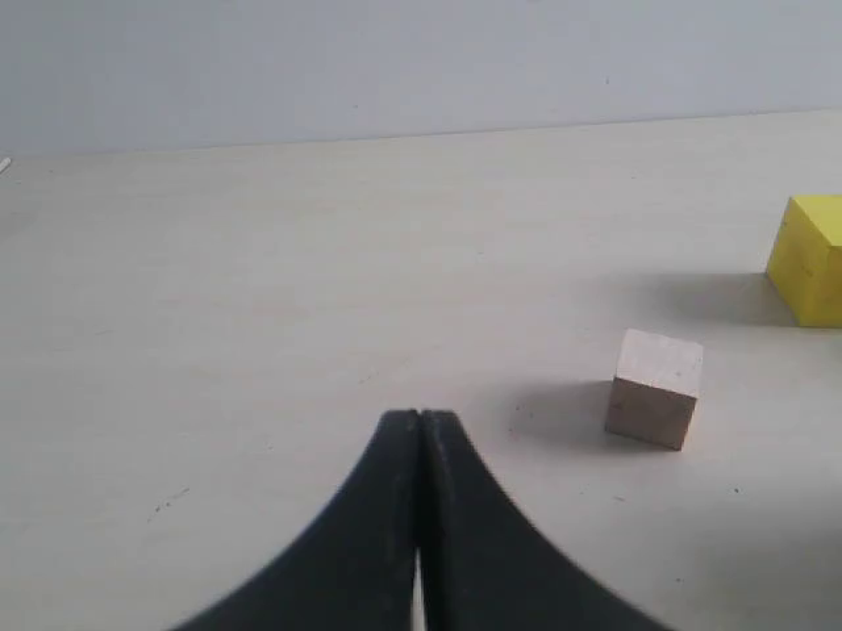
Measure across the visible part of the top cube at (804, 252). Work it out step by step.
Physical span ≈ 8.0 cm
Endpoints: (804, 196), (804, 325)
Apparent span = 325 − 196 = 129 px
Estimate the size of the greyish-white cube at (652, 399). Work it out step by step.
Physical span ≈ 5.4 cm
Endpoints: (643, 441), (667, 337)
Apparent span = √((667 − 643)² + (441 − 337)²) = 107 px
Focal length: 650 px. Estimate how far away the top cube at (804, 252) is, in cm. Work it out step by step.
Depth = focal length × physical span / apparent span = 650 × 8.0 / 129 = 40.3 cm
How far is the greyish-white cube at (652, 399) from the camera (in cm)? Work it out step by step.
Depth = focal length × physical span / apparent span = 650 × 5.4 / 107 = 32.8 cm
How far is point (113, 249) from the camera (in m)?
0.50
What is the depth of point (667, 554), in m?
0.28
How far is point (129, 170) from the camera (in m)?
0.62
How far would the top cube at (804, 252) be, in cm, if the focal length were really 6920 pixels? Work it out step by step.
Depth = focal length × physical span / apparent span = 6920 × 8.0 / 129 = 429.1 cm
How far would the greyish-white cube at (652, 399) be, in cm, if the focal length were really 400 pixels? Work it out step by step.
Depth = focal length × physical span / apparent span = 400 × 5.4 / 107 = 20.2 cm
